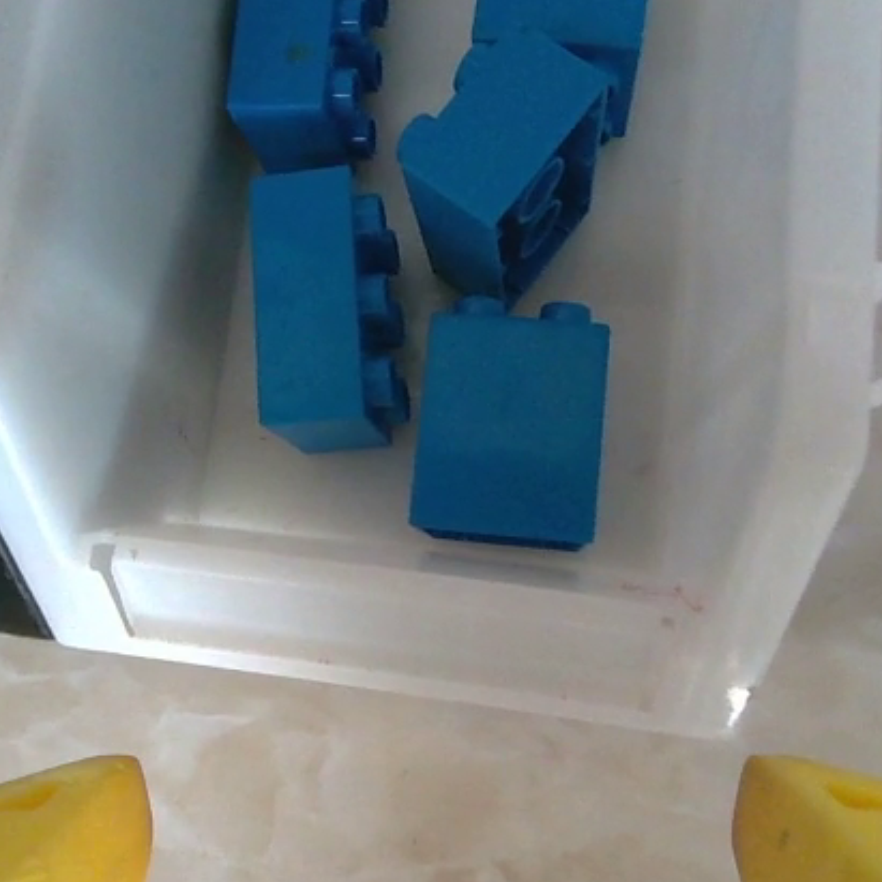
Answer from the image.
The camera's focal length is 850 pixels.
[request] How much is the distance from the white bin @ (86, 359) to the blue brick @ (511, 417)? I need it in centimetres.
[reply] The distance from the white bin @ (86, 359) to the blue brick @ (511, 417) is 7.0 centimetres.
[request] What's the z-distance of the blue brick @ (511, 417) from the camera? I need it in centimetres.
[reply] From where the picture was taken, the blue brick @ (511, 417) is about 14.5 centimetres away.
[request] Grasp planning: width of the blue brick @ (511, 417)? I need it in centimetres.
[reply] Side to side, the width of the blue brick @ (511, 417) is about 3.1 centimetres.
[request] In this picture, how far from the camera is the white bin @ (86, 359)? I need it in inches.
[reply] The white bin @ (86, 359) has a depth from the camera of 5.2 inches.
